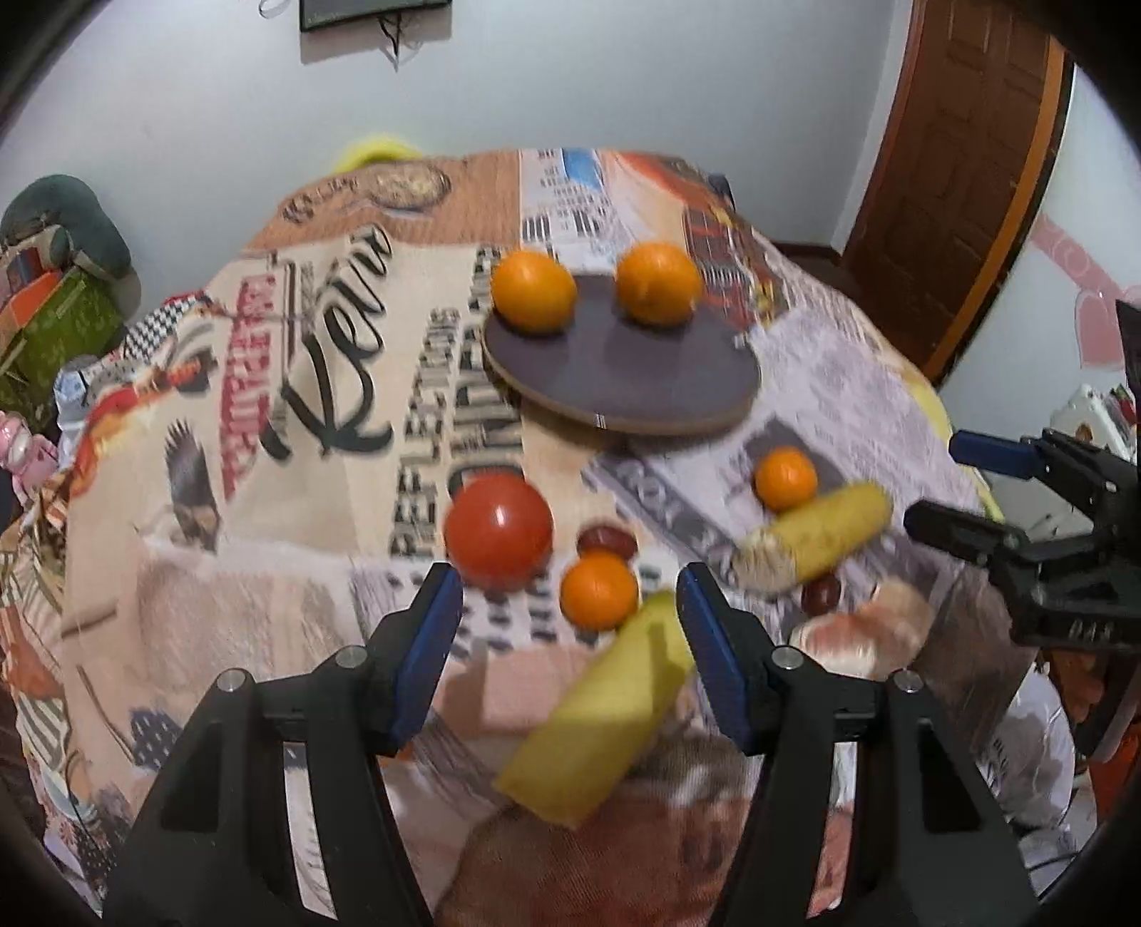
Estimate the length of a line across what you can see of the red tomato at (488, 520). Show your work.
True size ≈ 5.1 cm
Opposite edges: (460, 487), (536, 577)
Size in pixels = √((536 - 460)² + (577 - 487)²) = 118 px
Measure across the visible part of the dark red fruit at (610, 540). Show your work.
True size ≈ 2.9 cm
Opposite edges: (577, 535), (636, 545)
Size in pixels = √((636 - 577)² + (545 - 535)²) = 60 px
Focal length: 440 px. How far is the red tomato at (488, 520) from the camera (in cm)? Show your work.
Distance from the camera = focal length × true size / size in pixels = 440 × 5.1 / 118 = 19.0 cm
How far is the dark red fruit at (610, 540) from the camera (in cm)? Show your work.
Distance from the camera = focal length × true size / size in pixels = 440 × 2.9 / 60 = 21.3 cm
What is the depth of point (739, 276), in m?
0.39
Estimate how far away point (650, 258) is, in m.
0.29
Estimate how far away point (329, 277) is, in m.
0.32
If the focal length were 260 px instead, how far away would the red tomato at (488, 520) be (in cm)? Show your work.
Distance from the camera = focal length × true size / size in pixels = 260 × 5.1 / 118 = 11.2 cm
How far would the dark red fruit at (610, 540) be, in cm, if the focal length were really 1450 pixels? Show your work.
Distance from the camera = focal length × true size / size in pixels = 1450 × 2.9 / 60 = 70.1 cm
